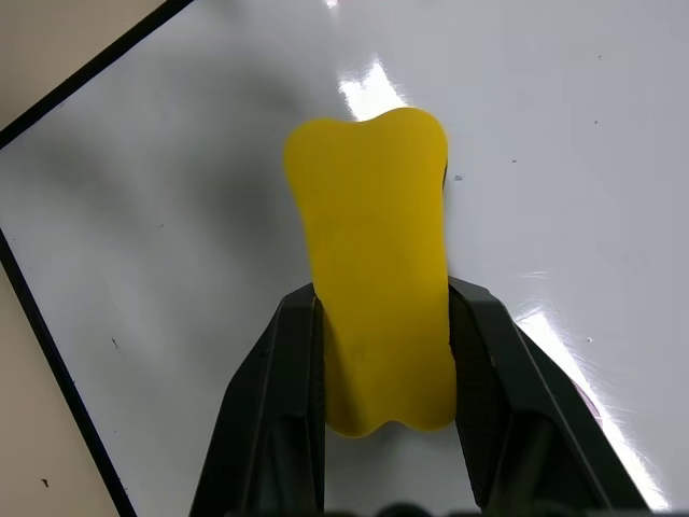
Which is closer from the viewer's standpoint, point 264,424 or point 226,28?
point 264,424

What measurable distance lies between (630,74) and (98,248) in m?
0.145

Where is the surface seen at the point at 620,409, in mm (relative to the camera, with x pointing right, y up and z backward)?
(66, -35, -98)

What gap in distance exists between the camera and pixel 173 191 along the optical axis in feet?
0.385

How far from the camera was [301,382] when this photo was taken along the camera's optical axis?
6.5 cm

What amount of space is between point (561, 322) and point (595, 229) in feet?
0.077

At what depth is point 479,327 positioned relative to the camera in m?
0.075

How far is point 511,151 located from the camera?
10.3cm

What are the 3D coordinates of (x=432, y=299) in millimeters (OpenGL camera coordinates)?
(18, -8, -83)

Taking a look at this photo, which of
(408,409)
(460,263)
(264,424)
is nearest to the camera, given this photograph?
(264,424)

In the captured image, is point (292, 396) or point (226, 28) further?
point (226, 28)

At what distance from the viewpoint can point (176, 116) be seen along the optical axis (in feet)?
0.385

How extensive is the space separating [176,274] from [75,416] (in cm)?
5.2

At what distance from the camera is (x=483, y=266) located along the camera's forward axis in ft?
0.341

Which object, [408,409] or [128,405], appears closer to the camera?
[408,409]

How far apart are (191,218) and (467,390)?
0.272ft

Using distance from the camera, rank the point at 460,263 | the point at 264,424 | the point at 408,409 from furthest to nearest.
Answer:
1. the point at 460,263
2. the point at 408,409
3. the point at 264,424

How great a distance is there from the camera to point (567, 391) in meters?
0.064

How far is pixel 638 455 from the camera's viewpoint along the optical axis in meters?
0.098

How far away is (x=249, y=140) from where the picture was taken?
113mm

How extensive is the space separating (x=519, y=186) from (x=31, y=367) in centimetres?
14.6

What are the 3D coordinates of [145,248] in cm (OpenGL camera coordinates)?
(-5.4, 0.3, -11.9)

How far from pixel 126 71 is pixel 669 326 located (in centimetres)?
15.5
